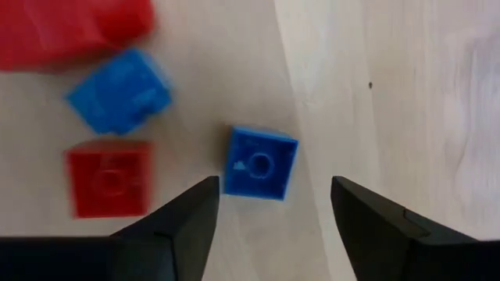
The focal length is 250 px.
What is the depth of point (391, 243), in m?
0.07
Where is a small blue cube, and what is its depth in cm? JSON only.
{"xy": [260, 162], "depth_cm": 13.2}
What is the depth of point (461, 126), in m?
0.17
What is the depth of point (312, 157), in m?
0.15
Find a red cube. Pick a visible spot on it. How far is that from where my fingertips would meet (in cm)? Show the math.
Where the fingertips would meet: at (275, 184), depth ≈ 10.9 cm
Red cube: at (108, 179), depth ≈ 11.6 cm
Ahead = object depth − fingertip depth = 11.6 − 10.9 = 0.7 cm
Right of the fingertips ≈ -7.7 cm
Down from the fingertips ≈ -0.1 cm
Total distance = √(ahead² + right² + down²) = √(0.7² + (-7.7)² + (-0.1)²) = 7.7 cm
